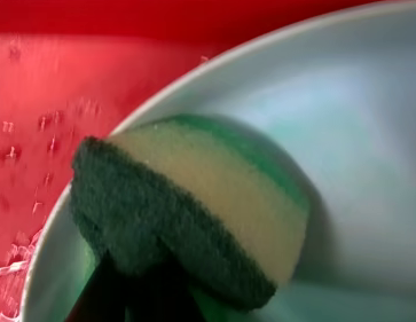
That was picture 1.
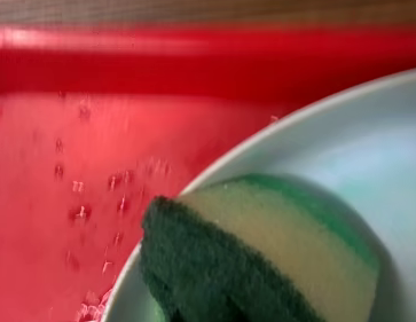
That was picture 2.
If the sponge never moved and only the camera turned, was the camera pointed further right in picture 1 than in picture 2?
yes
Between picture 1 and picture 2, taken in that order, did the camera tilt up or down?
up
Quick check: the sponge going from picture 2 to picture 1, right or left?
left
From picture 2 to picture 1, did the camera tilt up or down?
down
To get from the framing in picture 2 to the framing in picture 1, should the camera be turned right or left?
right
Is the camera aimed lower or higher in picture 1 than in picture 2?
lower
